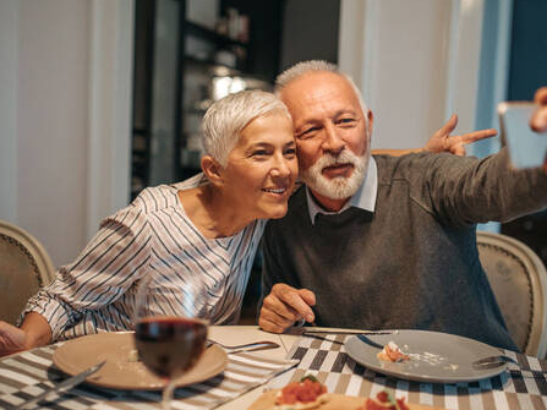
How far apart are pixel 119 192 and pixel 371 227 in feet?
6.99

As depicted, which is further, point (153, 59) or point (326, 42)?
point (326, 42)

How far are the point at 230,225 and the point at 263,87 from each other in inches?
212

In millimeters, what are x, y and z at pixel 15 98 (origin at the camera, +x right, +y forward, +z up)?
(-1542, 3272, 636)

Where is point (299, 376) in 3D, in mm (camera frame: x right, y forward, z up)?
(45, 965, -302)

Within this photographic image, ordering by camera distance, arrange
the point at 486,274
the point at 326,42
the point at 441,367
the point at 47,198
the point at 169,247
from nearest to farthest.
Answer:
the point at 441,367 → the point at 169,247 → the point at 486,274 → the point at 47,198 → the point at 326,42

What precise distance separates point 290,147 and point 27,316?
2.56 ft

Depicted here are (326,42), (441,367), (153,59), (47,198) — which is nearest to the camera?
(441,367)

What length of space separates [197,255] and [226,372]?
508mm

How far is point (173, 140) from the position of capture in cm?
462

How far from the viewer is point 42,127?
331 cm

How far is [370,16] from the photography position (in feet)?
8.55

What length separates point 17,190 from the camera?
132 inches

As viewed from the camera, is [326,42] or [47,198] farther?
[326,42]

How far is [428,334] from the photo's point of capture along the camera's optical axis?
119cm

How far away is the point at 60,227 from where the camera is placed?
11.0ft

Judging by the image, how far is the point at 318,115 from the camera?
5.13 feet

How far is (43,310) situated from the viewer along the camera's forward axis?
1339 millimetres

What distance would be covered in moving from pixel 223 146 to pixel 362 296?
0.57m

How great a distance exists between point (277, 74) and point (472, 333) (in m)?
6.03

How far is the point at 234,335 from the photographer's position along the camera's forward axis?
1216 mm

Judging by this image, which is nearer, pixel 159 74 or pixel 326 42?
pixel 159 74

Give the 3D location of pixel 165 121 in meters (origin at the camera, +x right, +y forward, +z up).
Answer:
(-0.87, 4.44, 0.67)
